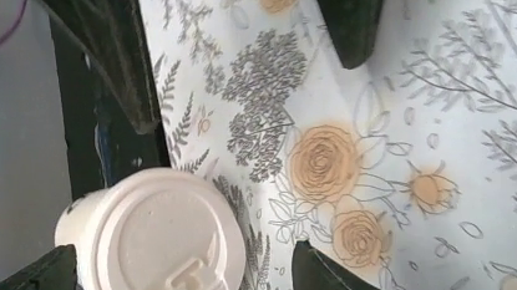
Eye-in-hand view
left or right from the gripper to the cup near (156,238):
Left
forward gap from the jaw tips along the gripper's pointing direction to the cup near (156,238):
57 millimeters
